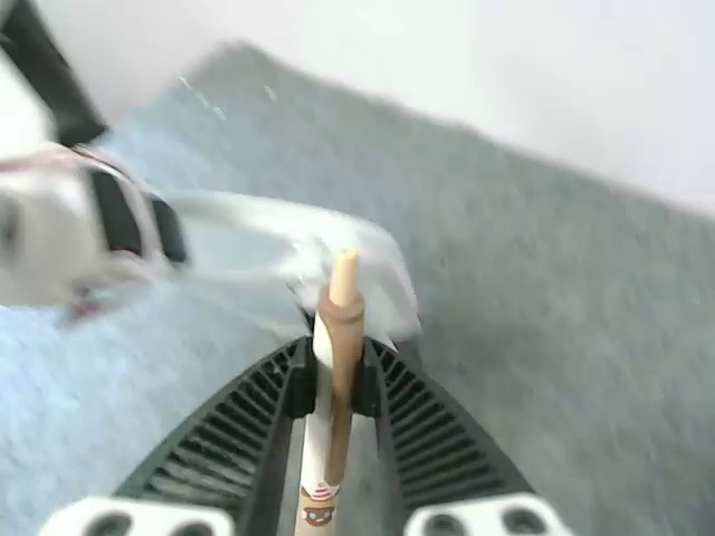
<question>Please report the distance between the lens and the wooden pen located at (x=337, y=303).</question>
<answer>around 12.2 centimeters</answer>
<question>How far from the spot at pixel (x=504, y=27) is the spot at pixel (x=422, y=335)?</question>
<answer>around 27.2 centimeters</answer>
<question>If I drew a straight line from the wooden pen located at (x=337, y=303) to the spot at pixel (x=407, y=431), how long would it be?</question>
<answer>around 3.6 centimeters</answer>
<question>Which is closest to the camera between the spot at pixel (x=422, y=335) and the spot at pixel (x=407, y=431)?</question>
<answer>the spot at pixel (x=407, y=431)</answer>
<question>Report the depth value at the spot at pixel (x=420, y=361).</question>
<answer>around 41.7 centimeters</answer>
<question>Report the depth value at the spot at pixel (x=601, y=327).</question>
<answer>around 41.7 centimeters</answer>
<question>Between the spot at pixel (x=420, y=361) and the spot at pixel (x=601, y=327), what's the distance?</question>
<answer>around 15.2 centimeters</answer>
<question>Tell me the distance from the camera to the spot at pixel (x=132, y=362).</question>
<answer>around 45.2 centimeters</answer>
